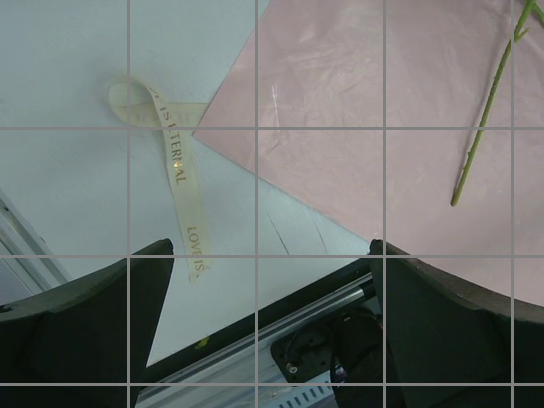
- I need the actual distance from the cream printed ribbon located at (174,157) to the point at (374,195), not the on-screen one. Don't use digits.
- eight inches
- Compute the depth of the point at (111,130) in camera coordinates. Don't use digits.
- twelve inches
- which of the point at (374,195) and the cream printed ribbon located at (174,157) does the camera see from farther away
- the point at (374,195)
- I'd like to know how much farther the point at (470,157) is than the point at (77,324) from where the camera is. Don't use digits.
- eleven inches
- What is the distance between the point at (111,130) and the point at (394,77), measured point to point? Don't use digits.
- eleven inches
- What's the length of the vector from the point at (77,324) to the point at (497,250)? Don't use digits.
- nineteen inches
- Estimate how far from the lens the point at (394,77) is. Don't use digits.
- thirteen inches
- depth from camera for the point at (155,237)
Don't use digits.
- thirteen inches
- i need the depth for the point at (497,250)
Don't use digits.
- sixteen inches
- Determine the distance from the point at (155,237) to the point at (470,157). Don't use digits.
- fourteen inches
